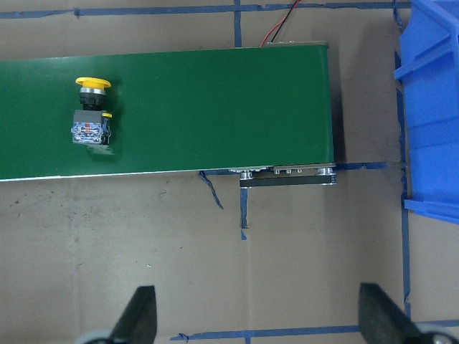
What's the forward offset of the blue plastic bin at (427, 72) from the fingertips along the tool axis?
28.1 cm

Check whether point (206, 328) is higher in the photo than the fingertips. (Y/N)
N

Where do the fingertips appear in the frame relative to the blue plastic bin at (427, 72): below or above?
below

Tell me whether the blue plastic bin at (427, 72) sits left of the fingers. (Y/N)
N

